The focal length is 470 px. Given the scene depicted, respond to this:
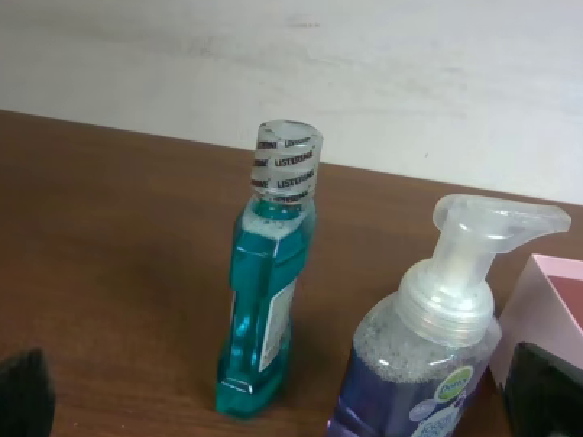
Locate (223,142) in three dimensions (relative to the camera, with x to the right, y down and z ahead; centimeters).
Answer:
(-9.3, -10.3, 63.3)

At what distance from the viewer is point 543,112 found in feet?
1.888

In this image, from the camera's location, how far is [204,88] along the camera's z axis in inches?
23.57

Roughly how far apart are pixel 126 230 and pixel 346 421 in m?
0.284

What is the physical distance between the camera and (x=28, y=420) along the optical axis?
8.6cm

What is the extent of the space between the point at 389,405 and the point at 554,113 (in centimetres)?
50.5

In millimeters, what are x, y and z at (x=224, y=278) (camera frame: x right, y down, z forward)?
(-56, 50, 396)

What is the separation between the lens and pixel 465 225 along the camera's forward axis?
18.9cm

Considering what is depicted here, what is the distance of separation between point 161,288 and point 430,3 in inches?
16.78

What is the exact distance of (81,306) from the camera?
13.59 inches

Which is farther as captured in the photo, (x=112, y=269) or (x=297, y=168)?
(x=112, y=269)

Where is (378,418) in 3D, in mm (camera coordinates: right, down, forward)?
(40, 92, 219)

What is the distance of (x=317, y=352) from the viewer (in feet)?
1.118

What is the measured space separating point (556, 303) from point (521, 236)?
12.2 centimetres

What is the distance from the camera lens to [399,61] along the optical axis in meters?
0.561

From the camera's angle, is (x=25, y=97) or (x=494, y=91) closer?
(x=494, y=91)

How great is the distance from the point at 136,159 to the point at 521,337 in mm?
445

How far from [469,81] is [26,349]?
0.531 m

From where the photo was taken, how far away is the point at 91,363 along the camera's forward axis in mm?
303

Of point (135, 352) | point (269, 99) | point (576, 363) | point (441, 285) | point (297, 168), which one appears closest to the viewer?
point (441, 285)

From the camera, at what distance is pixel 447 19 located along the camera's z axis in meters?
0.533

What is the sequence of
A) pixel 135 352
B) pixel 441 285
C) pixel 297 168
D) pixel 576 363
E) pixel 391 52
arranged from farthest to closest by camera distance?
pixel 391 52, pixel 135 352, pixel 576 363, pixel 297 168, pixel 441 285

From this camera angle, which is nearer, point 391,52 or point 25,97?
point 391,52
